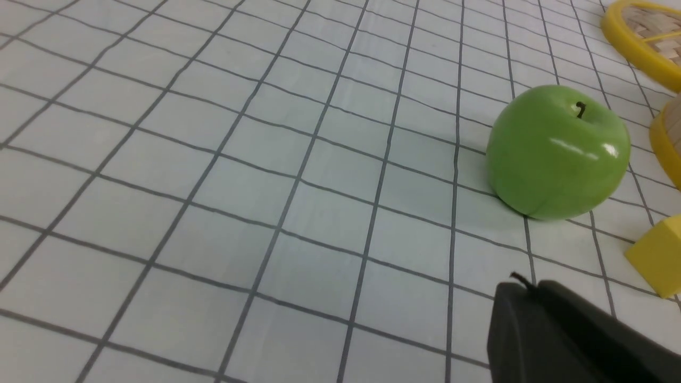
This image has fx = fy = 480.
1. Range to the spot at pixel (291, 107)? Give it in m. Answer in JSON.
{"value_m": 0.325}
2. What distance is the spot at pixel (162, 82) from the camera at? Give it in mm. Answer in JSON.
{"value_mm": 307}
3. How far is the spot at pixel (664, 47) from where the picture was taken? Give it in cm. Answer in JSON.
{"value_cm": 52.3}
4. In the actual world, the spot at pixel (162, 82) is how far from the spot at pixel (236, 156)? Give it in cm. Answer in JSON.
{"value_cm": 7.6}
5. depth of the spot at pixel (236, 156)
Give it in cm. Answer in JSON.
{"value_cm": 28.2}
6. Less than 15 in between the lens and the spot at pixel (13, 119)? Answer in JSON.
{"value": true}
